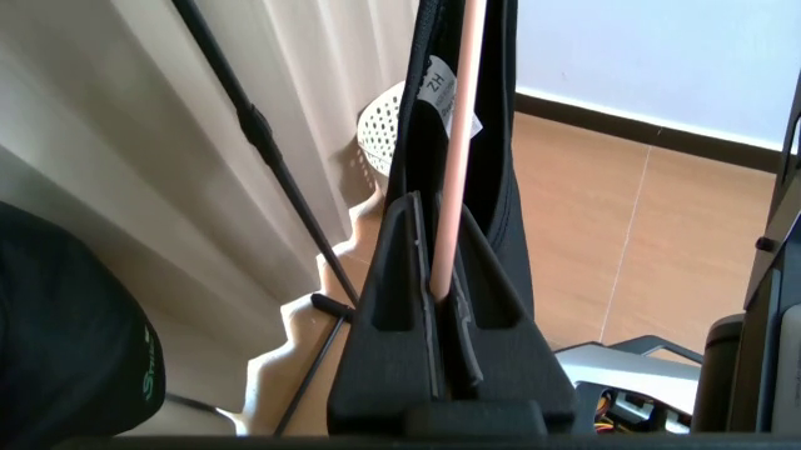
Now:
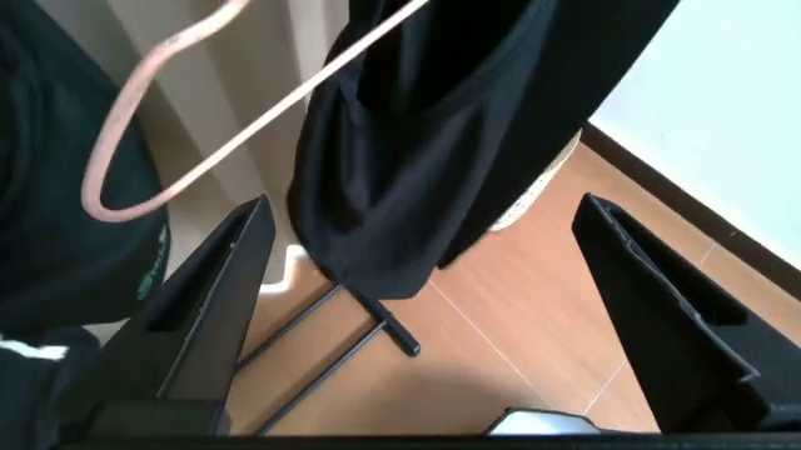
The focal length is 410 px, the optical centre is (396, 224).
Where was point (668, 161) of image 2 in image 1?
[581, 94]
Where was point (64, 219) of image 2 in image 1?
[54, 348]
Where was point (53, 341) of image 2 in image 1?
out of view
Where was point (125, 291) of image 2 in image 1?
[133, 391]
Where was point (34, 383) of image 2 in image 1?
out of view
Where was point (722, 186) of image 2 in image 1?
[633, 96]
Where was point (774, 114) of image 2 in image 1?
[641, 21]
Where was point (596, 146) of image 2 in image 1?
[517, 106]
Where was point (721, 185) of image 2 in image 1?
[632, 96]
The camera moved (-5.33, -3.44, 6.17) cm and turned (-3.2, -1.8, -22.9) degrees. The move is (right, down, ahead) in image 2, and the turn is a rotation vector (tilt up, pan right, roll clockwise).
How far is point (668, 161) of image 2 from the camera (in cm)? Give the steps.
Same point in image 1: (581, 94)
Lens distortion: small
Corrected for the turn = (581, 94) rotated by (3.2, 1.8, 22.9) degrees = (641, 155)
Disparity in x = 641 - 668 = -27 px
Pixels from centre = 641 - 396 = 245 px
Depth = (focal length * move right - pixels from centre * move ahead) / disparity = (410 * (-5.33) - 245 * 6.17) / (-27) = (-2185.3 - 1511.65) / (-27) = -3696.95 / (-27) = 136.9 cm
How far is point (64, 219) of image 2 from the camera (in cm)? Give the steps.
Same point in image 1: (54, 348)
Lens distortion: small
Corrected for the turn = (54, 348) rotated by (3.2, 1.8, 22.9) degrees = (61, 186)
Disparity in y = 186 - 219 = -33 px
Pixels from centre = 186 - 224 = -38 px
Depth = (focal length * move down - pixels from centre * move ahead) / disparity = (410 * (-3.44) - (-38) * 6.17) / (-33) = (-1410.4 - (-234.46)) / (-33) = -1175.94 / (-33) = 35.6 cm
